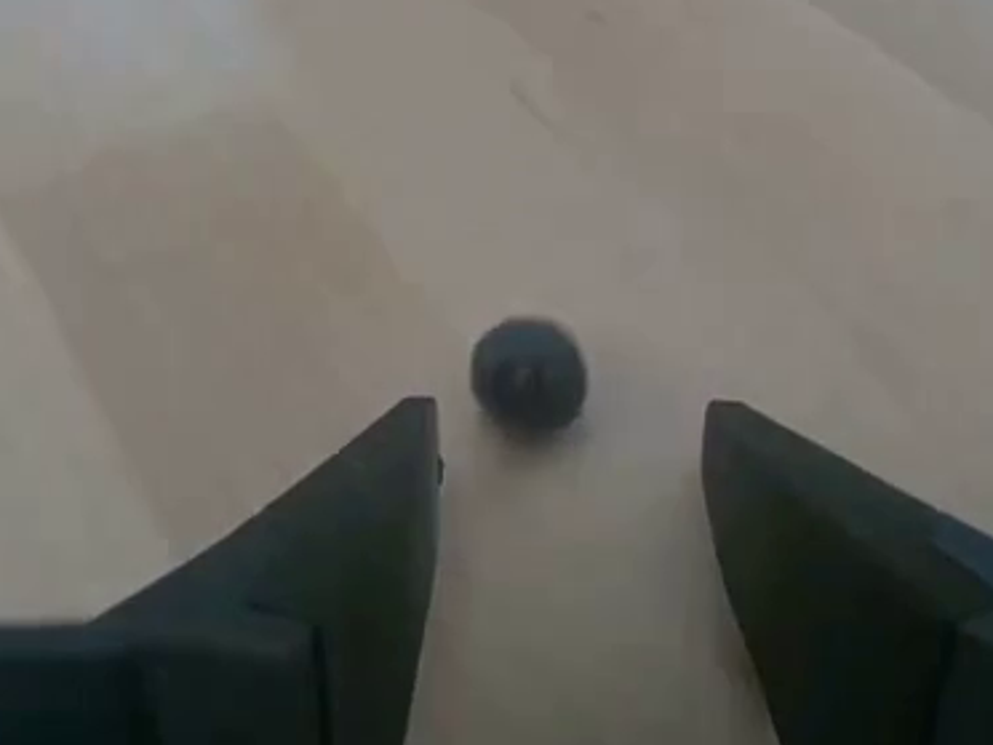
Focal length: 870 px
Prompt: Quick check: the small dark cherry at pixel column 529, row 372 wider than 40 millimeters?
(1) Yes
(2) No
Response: 2

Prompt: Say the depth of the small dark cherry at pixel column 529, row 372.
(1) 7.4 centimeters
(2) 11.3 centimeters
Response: 2

